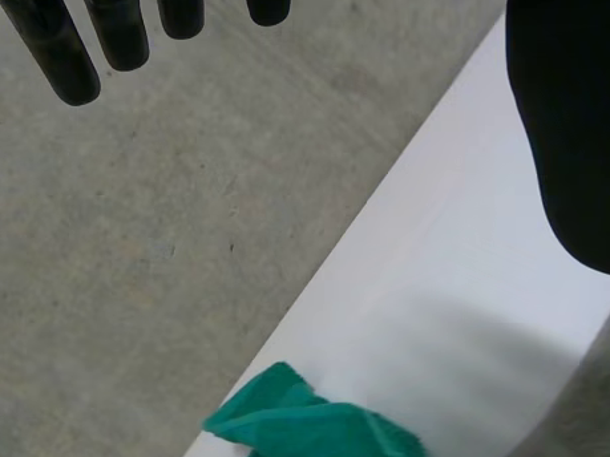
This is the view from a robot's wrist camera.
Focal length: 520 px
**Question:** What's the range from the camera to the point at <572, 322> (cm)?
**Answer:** 27.9 centimeters

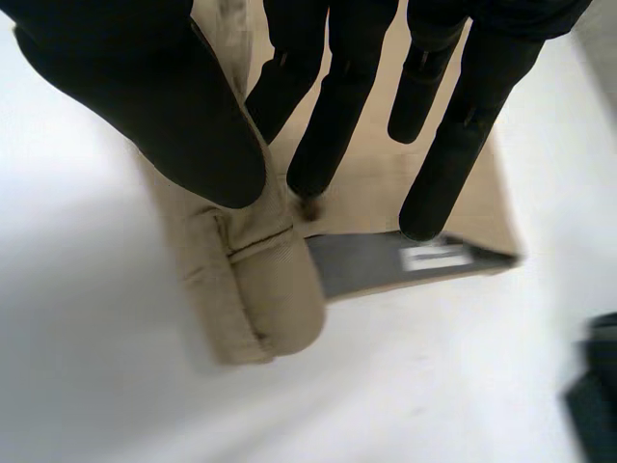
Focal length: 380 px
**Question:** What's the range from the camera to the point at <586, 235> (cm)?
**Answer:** 43.9 centimeters

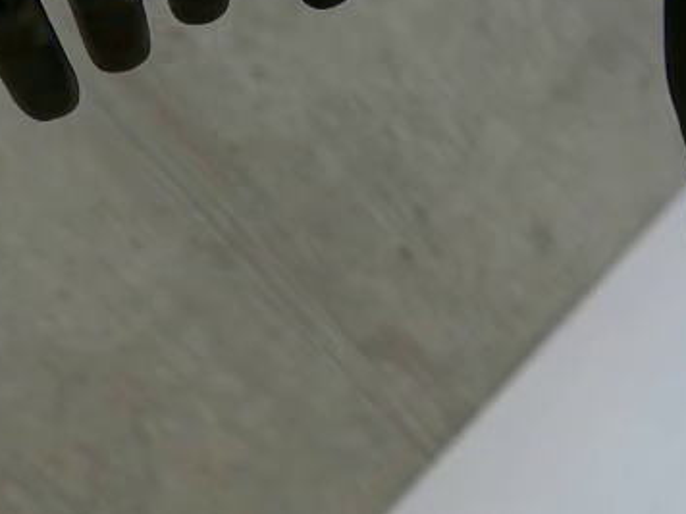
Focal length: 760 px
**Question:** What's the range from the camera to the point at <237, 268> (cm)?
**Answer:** 63.8 centimeters

